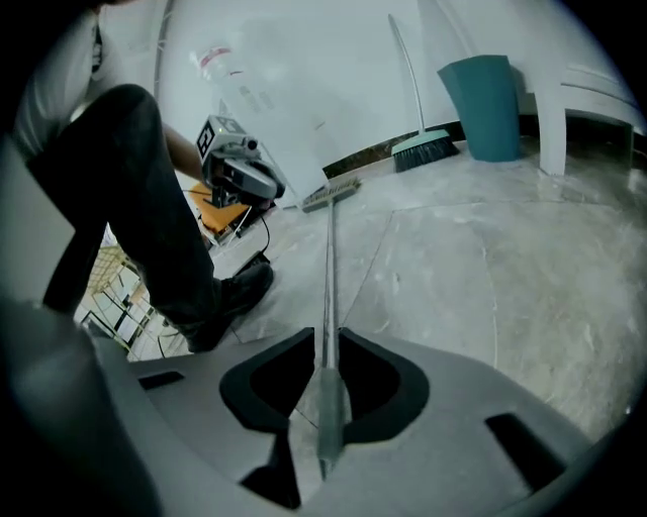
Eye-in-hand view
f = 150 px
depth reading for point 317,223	510mm.
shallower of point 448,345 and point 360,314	Point 448,345.
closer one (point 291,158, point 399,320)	Point 399,320.
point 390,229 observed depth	290mm.
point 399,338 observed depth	143mm.
